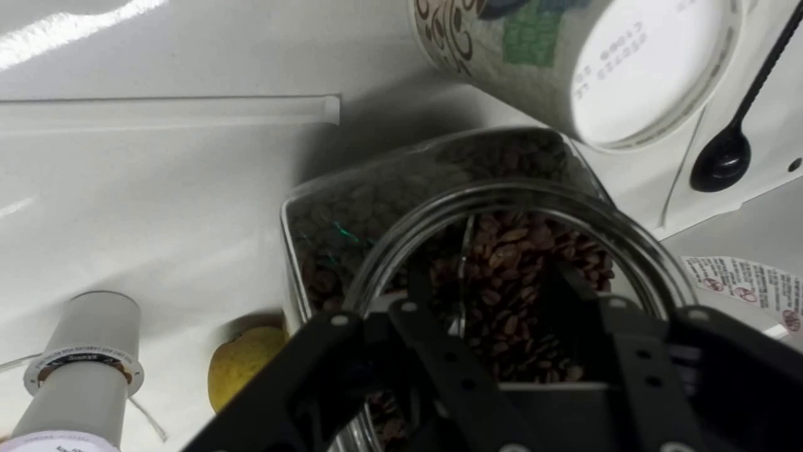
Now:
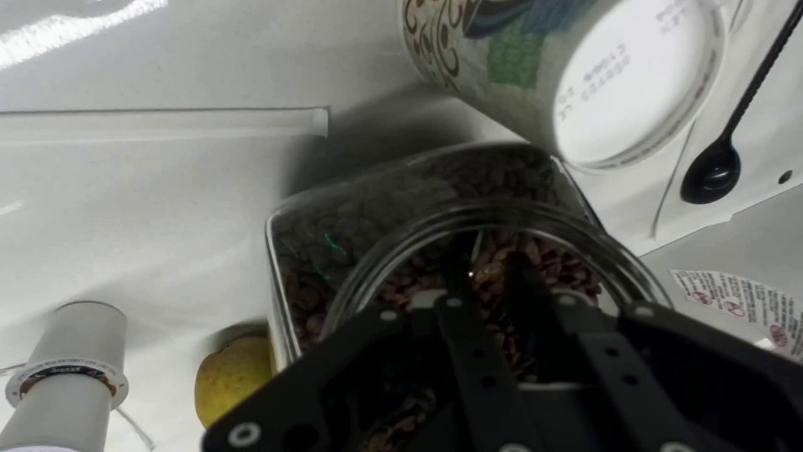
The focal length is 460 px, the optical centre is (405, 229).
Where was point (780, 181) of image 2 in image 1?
[790, 169]
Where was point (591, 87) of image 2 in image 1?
[607, 66]
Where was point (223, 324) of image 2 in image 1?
[236, 314]
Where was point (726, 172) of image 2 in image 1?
[736, 159]
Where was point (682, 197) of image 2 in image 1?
[692, 185]
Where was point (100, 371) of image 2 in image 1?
[116, 359]
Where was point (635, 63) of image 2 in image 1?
[651, 41]
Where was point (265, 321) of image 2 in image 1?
[279, 310]
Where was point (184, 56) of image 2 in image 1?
[197, 43]
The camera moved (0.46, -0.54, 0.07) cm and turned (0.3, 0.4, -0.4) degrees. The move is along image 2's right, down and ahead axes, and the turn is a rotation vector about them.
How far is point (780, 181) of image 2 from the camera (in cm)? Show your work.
Same point in image 1: (790, 169)
Lens distortion: small
Without the rotation = (790, 169) rotated by (-0.3, -0.4, 0.4) degrees = (785, 174)
Parallax in y = 174 - 181 = -7 px, too small to triangulate
Depth ≈ 38.9 cm
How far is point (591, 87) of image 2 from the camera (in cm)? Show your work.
Same point in image 1: (607, 66)
Lens distortion: small
Without the rotation = (607, 66) rotated by (-0.3, -0.4, 0.4) degrees = (604, 71)
Parallax in y = 71 - 87 = -16 px
Pixels from centre = 71 - 229 = -158 px
Depth = (focal length × move down - pixels from centre × move ahead) / parallax = (460 × (-0.54) - (-158) × 0.07) / (-16) = (-248.4 - (-11.06)) / (-16) = -237.34 / (-16) = 14.8 cm
